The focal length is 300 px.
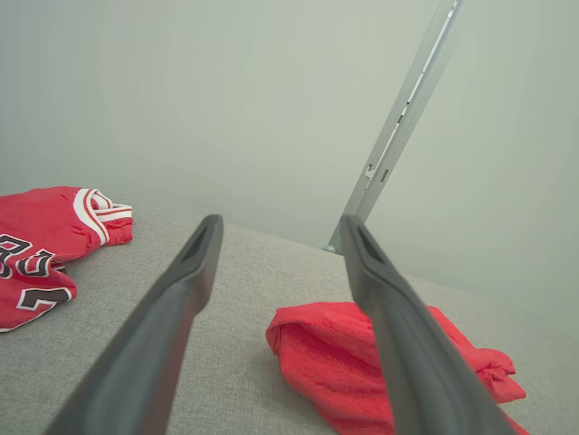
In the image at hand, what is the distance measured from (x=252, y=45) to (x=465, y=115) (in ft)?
1.823

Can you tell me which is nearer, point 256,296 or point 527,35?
point 256,296

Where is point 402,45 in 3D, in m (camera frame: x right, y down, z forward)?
(0.260, -0.396, 0.672)

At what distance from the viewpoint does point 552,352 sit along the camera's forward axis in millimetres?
510

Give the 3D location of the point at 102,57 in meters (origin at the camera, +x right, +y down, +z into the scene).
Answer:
(-0.424, -0.365, 0.621)

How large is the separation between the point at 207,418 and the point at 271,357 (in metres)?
0.081

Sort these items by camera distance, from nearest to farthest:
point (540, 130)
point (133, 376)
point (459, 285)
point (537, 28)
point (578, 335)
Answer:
point (133, 376)
point (537, 28)
point (540, 130)
point (459, 285)
point (578, 335)

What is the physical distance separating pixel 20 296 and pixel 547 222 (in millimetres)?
1203

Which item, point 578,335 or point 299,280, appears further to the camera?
point 578,335

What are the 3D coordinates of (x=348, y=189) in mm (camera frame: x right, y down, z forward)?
(160, -77, 810)

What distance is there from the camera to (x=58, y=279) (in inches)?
9.48

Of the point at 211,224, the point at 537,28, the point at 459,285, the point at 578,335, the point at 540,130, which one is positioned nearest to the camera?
the point at 211,224

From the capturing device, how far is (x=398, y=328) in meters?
0.070

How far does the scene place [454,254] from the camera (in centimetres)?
92.8

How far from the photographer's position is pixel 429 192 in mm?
835

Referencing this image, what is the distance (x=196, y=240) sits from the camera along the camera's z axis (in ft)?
0.291

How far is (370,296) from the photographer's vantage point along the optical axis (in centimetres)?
8.3

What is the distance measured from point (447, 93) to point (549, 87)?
268 millimetres

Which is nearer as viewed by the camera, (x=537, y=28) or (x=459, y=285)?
(x=537, y=28)

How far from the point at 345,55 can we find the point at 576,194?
0.800 metres

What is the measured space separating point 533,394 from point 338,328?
34.6 cm

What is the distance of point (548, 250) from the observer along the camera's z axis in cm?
94.9

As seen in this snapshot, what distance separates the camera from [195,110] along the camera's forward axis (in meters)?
0.692
